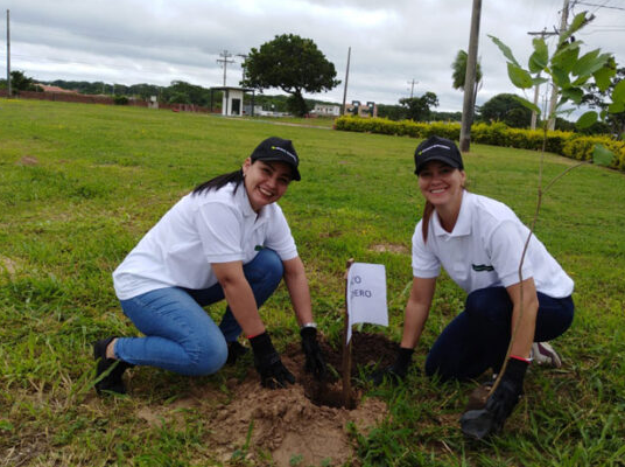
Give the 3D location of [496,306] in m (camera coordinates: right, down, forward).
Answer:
(0.78, 0.31, 2.07)

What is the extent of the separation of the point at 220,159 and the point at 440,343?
7.72 m

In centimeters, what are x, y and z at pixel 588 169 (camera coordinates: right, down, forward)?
(694, -160, 1207)

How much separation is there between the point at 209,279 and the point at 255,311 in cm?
33

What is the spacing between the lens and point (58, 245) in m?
4.02

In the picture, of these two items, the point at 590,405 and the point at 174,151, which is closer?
the point at 590,405

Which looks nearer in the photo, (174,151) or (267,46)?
(174,151)

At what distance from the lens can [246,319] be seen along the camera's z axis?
213 centimetres

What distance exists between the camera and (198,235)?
2206 millimetres

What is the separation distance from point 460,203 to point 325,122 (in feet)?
140

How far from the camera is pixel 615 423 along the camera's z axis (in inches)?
81.6

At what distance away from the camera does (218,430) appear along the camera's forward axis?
2.03 metres

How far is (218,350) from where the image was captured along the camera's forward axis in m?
2.18

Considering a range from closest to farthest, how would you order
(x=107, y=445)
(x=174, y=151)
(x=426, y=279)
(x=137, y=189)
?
(x=107, y=445) < (x=426, y=279) < (x=137, y=189) < (x=174, y=151)

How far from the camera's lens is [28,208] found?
5.17 meters

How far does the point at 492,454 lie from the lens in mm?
1952

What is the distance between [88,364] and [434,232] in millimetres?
1726

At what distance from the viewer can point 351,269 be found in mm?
2113

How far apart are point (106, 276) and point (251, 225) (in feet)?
5.48

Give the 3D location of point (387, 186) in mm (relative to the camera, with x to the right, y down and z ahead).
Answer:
(1189, -745, 7746)

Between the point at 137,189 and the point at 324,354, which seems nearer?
the point at 324,354

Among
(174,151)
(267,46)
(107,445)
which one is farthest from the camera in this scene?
(267,46)

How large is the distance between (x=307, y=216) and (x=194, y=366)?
3396 millimetres
